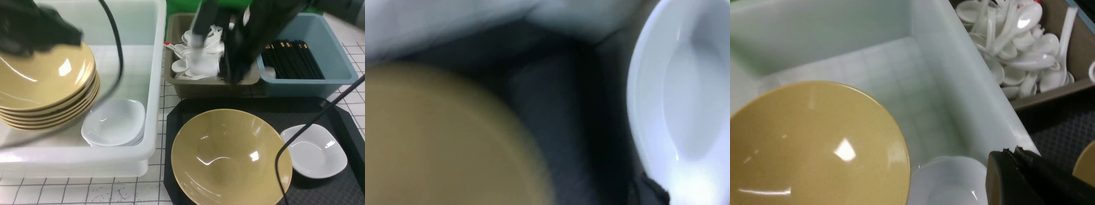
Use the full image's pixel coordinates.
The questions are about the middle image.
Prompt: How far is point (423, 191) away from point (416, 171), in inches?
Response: 0.6 in

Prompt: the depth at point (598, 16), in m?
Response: 0.293 m

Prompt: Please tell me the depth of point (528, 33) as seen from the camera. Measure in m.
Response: 0.287 m

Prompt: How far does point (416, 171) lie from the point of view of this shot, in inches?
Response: 9.9 in

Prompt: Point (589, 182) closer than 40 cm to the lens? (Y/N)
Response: Y

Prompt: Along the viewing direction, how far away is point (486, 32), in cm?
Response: 28.2 cm

